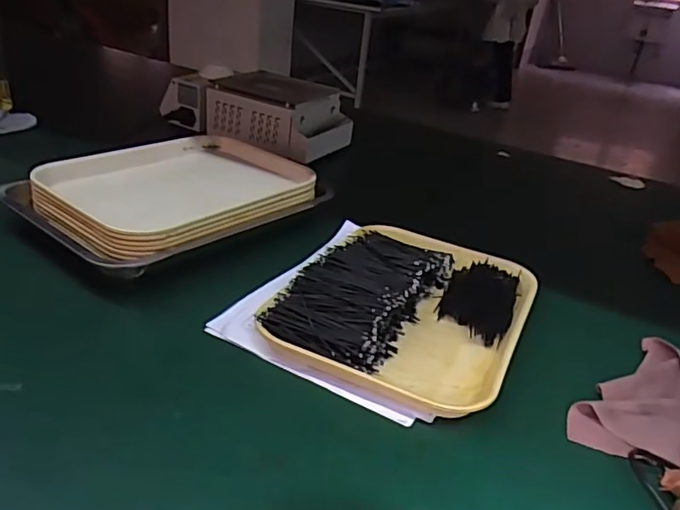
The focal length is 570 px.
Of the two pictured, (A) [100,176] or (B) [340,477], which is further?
(A) [100,176]

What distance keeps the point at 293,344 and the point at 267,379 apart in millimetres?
36

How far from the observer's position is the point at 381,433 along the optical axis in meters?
0.44

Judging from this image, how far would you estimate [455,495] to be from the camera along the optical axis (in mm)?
409

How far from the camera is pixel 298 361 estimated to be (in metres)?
0.49

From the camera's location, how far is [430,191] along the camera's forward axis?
1426 millimetres

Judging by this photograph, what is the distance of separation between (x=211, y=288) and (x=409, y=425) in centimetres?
27.5

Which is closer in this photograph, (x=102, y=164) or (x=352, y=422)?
(x=352, y=422)

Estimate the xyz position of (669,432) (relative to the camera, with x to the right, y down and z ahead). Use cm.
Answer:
(27.3, 14.7, 47.5)

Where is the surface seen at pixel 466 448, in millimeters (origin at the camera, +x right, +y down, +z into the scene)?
(98, 150, 444)

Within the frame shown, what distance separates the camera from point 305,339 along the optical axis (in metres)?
0.49

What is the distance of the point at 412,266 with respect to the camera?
0.59 metres

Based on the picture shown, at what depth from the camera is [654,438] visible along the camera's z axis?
0.47 m

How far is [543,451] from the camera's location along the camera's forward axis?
1.474 feet

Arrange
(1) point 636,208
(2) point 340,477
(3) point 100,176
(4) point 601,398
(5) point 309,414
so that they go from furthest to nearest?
(1) point 636,208 → (3) point 100,176 → (4) point 601,398 → (5) point 309,414 → (2) point 340,477

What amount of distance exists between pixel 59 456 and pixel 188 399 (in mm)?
99

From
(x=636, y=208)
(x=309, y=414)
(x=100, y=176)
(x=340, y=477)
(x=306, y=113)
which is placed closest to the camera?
(x=340, y=477)

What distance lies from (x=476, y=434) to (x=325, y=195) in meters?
0.39

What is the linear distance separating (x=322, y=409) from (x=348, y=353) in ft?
0.18

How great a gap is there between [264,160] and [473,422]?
0.47 m

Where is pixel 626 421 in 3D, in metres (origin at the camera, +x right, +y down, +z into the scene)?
(0.239, 0.138, 0.477)

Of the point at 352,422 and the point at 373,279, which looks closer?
the point at 352,422

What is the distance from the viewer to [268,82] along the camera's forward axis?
979 millimetres
